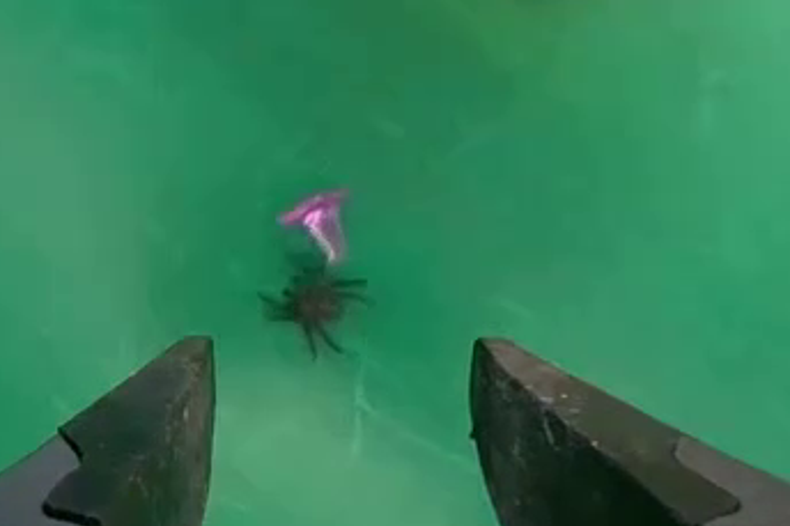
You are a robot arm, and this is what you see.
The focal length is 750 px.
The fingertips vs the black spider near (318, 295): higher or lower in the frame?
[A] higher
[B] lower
B
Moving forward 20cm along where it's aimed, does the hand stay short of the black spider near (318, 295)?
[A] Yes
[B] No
B
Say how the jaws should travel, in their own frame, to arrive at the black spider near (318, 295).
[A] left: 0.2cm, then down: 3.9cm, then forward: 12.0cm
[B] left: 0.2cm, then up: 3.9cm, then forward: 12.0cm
A
